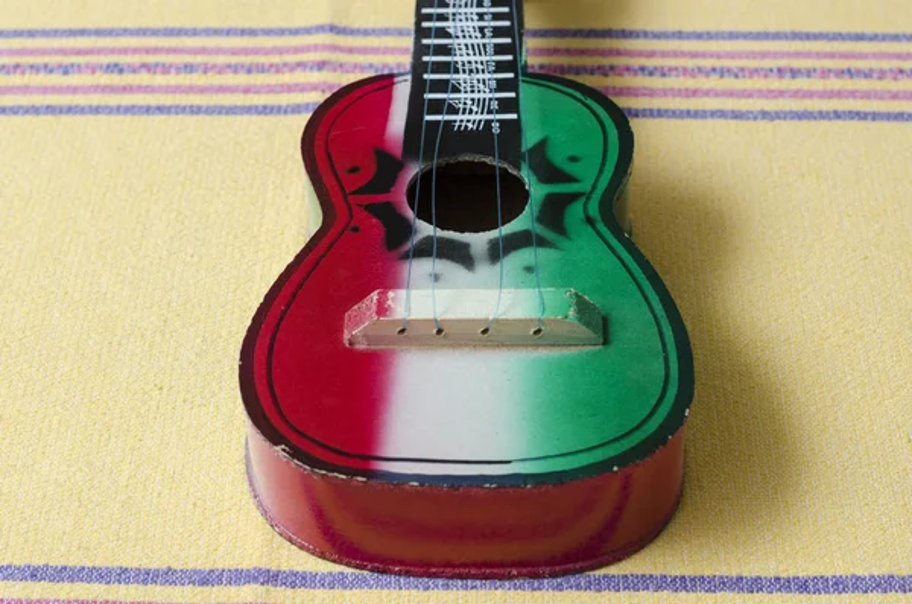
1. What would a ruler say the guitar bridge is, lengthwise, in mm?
80 millimetres
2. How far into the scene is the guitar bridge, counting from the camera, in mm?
675 millimetres
